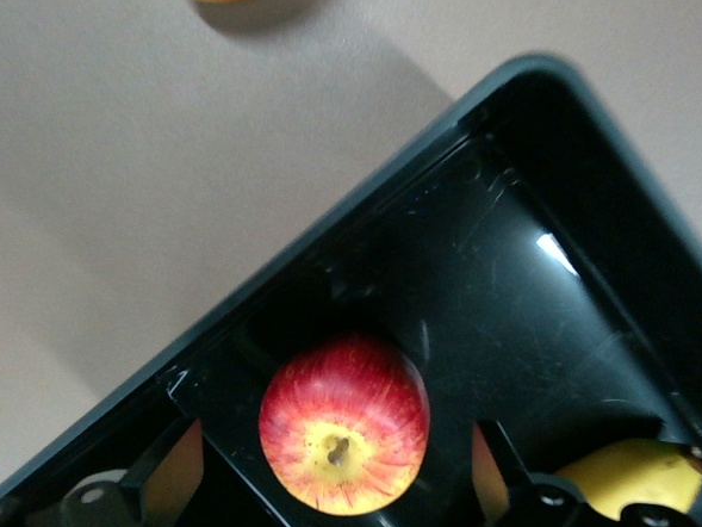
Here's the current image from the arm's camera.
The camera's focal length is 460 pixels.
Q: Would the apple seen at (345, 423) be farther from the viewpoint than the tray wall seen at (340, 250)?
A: nope
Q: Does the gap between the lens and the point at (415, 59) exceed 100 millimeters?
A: yep
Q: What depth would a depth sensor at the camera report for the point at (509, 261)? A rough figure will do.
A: Looks like 218 millimeters.
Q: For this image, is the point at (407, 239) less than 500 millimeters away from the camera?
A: yep
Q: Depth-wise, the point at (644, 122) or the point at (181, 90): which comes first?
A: The point at (644, 122) is closest.
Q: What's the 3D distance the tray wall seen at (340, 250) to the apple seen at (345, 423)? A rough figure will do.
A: Straight line: 86 millimeters.
